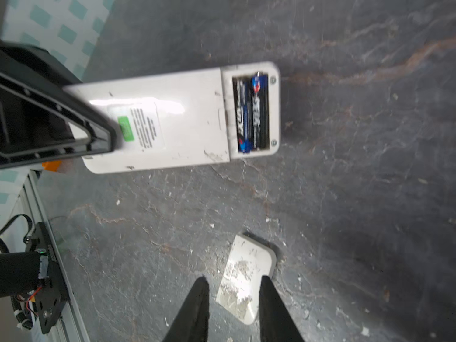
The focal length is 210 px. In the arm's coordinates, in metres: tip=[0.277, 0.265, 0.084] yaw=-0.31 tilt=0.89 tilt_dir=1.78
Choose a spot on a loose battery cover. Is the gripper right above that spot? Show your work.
Loose battery cover: at (247, 271)
Going straight down, the gripper lands at: (283, 268)
Error right in the image: about -0.026 m
Error up in the image: about -0.002 m
Image right, in the arm's axes = (cos(yaw), sin(yaw)) = (cos(-0.31), sin(-0.31)) = (0.952, -0.305)
Image up, in the arm's axes = (-sin(yaw), cos(yaw)) = (0.305, 0.952)
Move = error right * image right + error up * image up = -0.026 * (0.952, -0.305) + (-0.002) * (0.305, 0.952) = (-0.025, 0.006) m
Target = tip + move = (0.277, 0.265) + (-0.025, 0.006) = (0.252, 0.271) m
Distance to move = sqrt((-0.025)^2 + 0.006^2) = 0.026 m
Lined up (within 0.02 m)? 0.026 >= 0.02, so no
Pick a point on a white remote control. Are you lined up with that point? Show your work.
White remote control: at (168, 116)
Going straight down, the gripper lands at: (283, 268)
Error right in the image: about -0.038 m
Error up in the image: about 0.091 m
Image right, in the arm's axes = (cos(yaw), sin(yaw)) = (cos(-0.31), sin(-0.31)) = (0.952, -0.305)
Image up, in the arm's axes = (-sin(yaw), cos(yaw)) = (0.305, 0.952)
Move = error right * image right + error up * image up = -0.038 * (0.952, -0.305) + 0.091 * (0.305, 0.952) = (-0.008, 0.098) m
Target = tip + move = (0.277, 0.265) + (-0.008, 0.098) = (0.269, 0.363) m
Distance to move = sqrt((-0.008)^2 + 0.098^2) = 0.098 m
Lined up (within 0.02 m)? 0.098 >= 0.02, so no
